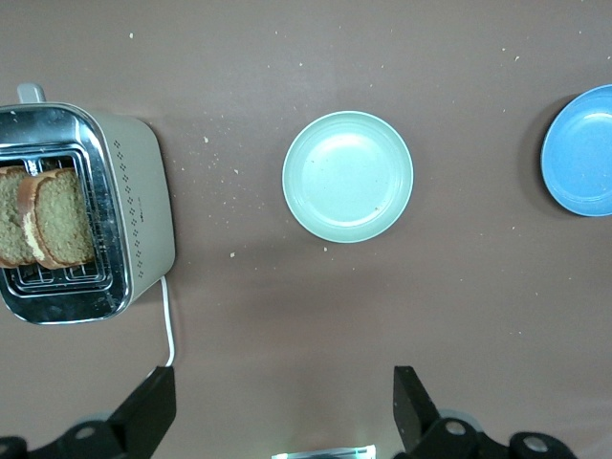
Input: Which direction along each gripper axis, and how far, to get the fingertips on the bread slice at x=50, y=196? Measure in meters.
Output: Using the gripper's own axes, the move from the fingertips to the bread slice at x=50, y=196 is 0.258 m to the left, 0.081 m up and 0.223 m forward.
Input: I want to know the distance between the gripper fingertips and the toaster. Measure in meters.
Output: Around 0.359 m to the toaster.
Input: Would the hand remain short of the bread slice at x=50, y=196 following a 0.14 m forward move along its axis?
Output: Yep
